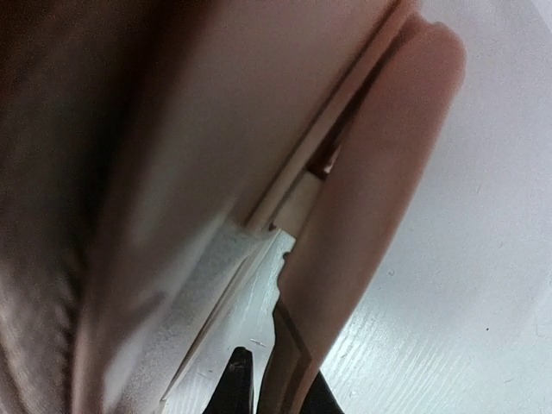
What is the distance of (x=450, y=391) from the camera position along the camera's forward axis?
0.100 meters

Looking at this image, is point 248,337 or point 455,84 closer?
point 455,84

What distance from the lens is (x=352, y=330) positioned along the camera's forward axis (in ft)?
0.384

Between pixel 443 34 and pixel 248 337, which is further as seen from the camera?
pixel 248 337

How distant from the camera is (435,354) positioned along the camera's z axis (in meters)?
0.102

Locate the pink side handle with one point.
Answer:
(371, 190)

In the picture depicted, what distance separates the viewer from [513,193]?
84 millimetres

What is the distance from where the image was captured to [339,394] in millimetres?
124

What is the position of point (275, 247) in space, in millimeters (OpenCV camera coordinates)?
(2, 17, 129)

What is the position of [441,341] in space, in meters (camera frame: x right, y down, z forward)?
(0.071, 0.056, 0.101)

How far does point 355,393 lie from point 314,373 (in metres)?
0.070

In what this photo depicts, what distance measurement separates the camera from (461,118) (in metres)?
0.089

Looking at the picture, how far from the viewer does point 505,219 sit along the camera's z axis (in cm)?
8.6

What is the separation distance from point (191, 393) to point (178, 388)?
12mm

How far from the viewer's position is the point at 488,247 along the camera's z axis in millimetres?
90

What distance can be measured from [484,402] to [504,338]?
0.037 m

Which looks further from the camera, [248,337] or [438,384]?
[248,337]

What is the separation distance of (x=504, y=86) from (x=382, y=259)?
8.3 cm
